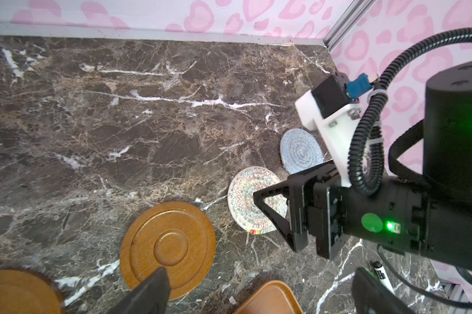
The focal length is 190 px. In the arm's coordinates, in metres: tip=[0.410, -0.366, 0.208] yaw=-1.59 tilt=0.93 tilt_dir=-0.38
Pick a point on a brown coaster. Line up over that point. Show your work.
Brown coaster: at (169, 239)
Where the gripper would land: (194, 261)
Offset right in the picture ≈ -0.033 m
Offset up in the picture ≈ 0.024 m
Picture right, in the arm's axes = (cos(yaw), sin(yaw)) = (cos(-1.59), sin(-1.59)) = (-0.019, -1.000)
Picture up, in the arm's axes = (-sin(yaw), cos(yaw)) = (1.000, -0.019)
Move = offset right × picture right + offset up × picture up = -0.033 × (-0.019, -1.000) + 0.024 × (1.000, -0.019) = (0.025, 0.033) m
Goal = tip + move = (0.410, -0.366) + (0.025, 0.033) = (0.435, -0.333) m
Distance to move = √(0.025² + 0.033²) = 0.041 m
Already lined up (within 0.02 m)? 0.041 ≥ 0.02, so no
